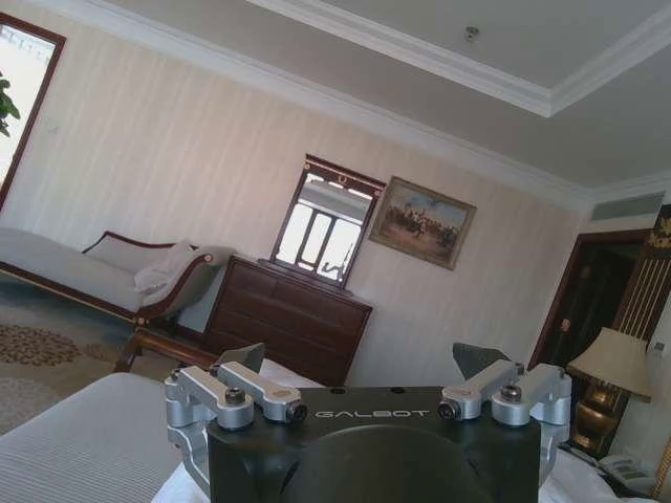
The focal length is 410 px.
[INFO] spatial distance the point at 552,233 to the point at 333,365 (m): 2.3
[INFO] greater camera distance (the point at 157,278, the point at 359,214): point at 359,214
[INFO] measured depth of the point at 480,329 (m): 3.7
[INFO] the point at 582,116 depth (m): 2.6
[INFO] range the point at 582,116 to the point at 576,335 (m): 1.9
